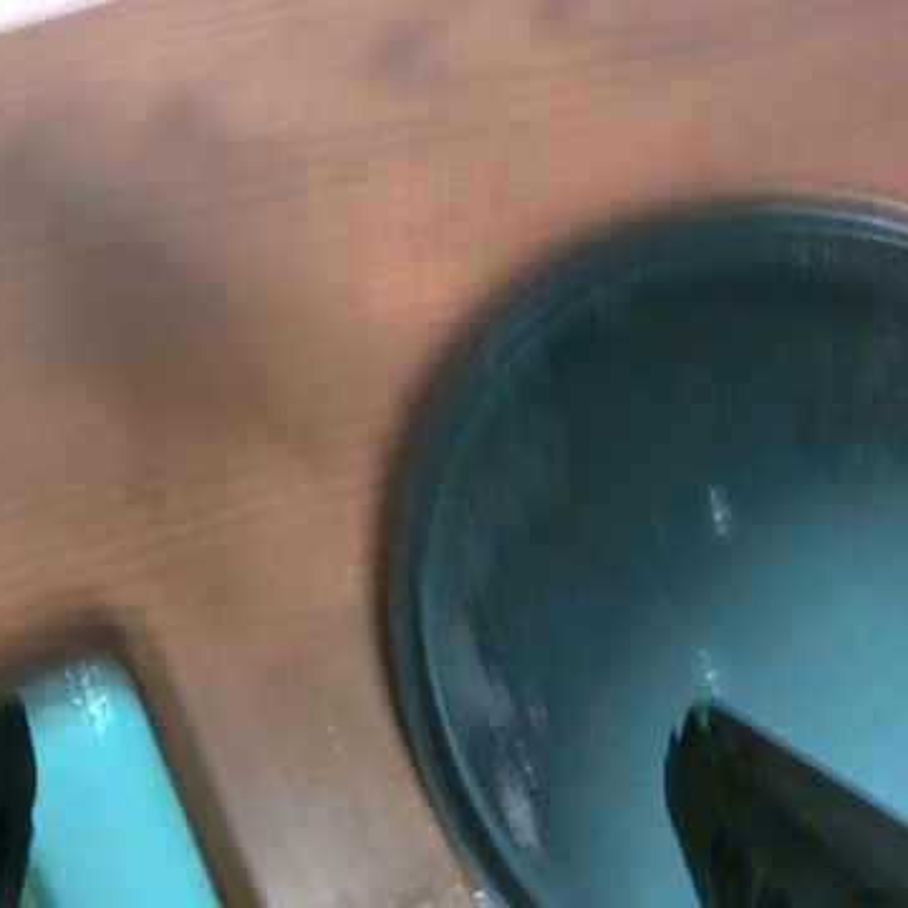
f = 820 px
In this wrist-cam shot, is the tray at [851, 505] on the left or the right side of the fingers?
right
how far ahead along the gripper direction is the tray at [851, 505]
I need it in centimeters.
23 cm
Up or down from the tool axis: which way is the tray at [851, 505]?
down
